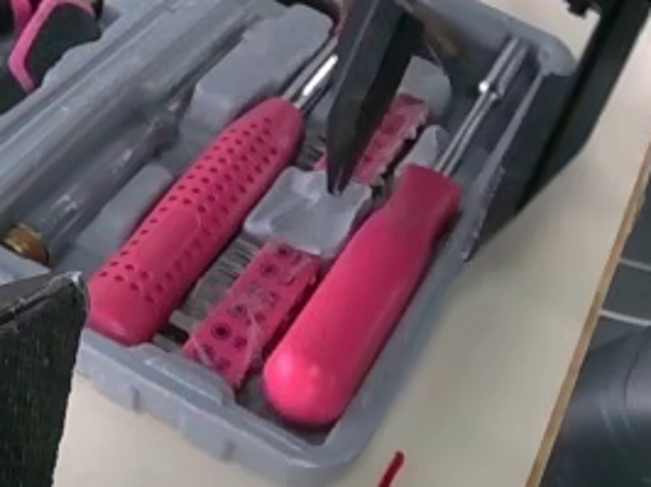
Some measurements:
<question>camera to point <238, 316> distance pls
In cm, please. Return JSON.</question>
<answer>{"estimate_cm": 24.0}</answer>
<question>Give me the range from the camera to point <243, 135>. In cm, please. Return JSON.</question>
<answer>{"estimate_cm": 27.8}</answer>
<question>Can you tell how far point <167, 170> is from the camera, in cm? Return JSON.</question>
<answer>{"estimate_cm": 27.6}</answer>
